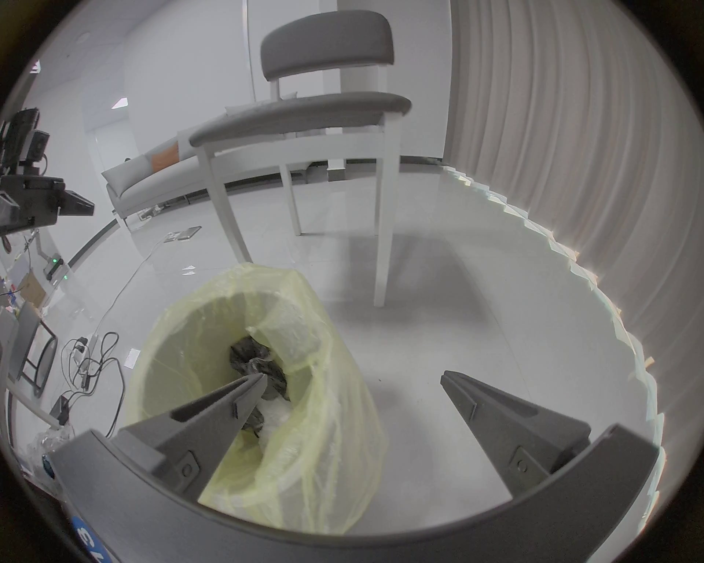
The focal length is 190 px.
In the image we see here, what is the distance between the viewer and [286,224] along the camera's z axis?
874mm

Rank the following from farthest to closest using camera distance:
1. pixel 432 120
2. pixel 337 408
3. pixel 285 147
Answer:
1. pixel 432 120
2. pixel 285 147
3. pixel 337 408

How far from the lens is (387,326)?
0.450m

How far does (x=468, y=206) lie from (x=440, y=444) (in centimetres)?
118.3

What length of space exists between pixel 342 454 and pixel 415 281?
0.509m

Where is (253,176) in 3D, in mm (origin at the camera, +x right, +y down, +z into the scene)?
(-777, -828, 1281)

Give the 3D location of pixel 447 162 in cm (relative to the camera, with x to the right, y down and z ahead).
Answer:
(106.5, -132.1, 176.4)

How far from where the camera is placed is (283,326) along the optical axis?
0.187 metres

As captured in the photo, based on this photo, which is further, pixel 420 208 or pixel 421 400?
pixel 420 208

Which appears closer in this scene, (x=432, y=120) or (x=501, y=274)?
(x=501, y=274)

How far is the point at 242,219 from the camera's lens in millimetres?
970

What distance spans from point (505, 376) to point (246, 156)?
2.221 feet

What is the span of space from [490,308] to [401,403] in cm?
36.8

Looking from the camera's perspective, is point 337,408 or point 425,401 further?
point 425,401

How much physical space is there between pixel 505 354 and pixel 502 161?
4.553ft

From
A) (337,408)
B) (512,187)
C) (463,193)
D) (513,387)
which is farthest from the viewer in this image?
(463,193)

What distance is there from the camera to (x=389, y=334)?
43.5cm

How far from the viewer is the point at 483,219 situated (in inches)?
34.34

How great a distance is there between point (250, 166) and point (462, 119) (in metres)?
2.062

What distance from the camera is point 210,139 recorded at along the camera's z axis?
0.217 m

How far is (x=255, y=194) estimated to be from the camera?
1307mm

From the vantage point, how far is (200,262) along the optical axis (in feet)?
2.262

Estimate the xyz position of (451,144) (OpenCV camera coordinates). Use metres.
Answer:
(1.052, -1.442, 1.599)
